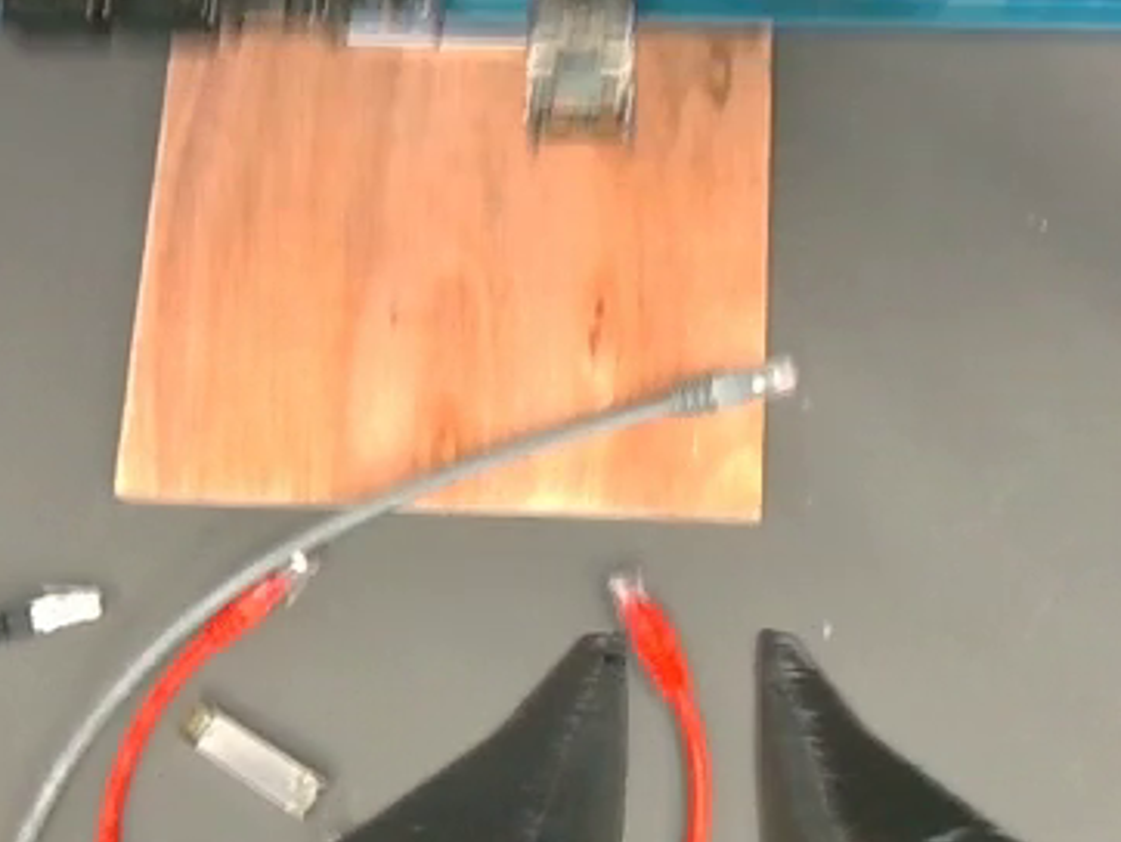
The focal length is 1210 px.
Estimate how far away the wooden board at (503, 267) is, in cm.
43.2
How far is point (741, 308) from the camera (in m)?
0.426
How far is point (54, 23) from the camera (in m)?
0.154
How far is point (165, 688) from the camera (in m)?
0.408
